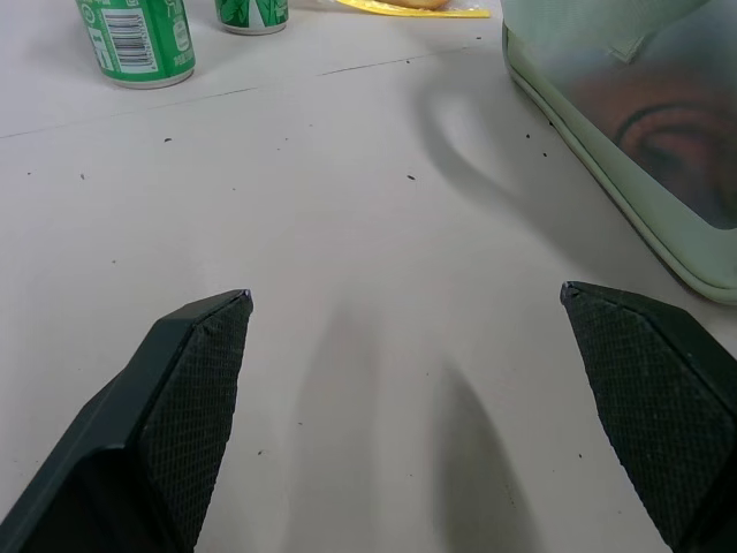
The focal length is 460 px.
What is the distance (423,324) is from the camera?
15.1cm

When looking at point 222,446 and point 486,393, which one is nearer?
point 222,446

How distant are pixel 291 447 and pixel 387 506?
29 millimetres

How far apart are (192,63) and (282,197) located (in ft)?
0.47

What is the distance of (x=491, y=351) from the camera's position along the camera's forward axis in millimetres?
144

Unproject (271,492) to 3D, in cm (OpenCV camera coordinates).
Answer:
(-2.4, 5.3, 11.1)

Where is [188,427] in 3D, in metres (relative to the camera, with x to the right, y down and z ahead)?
(-0.027, 0.023, 0.069)

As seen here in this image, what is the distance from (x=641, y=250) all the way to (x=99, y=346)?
0.664 ft

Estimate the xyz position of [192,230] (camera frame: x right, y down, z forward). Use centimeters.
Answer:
(-6.9, -1.8, 17.8)

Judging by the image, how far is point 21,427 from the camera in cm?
12.0

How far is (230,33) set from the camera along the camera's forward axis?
1.107 feet

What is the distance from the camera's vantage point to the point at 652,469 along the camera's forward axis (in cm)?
7.1

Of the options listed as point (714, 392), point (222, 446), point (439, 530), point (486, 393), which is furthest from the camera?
point (486, 393)

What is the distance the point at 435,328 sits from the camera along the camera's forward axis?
15.0cm

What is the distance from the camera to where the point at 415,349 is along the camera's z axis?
0.14 metres

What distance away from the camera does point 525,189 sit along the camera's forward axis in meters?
0.21

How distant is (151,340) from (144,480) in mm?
23

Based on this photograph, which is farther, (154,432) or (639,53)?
(639,53)

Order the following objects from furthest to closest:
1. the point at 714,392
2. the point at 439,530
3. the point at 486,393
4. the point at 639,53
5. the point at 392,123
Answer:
the point at 392,123 > the point at 639,53 > the point at 486,393 > the point at 439,530 > the point at 714,392

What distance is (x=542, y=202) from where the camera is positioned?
205mm

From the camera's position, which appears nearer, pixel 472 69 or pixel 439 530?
pixel 439 530

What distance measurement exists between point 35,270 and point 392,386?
0.438 ft

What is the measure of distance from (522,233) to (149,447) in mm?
164
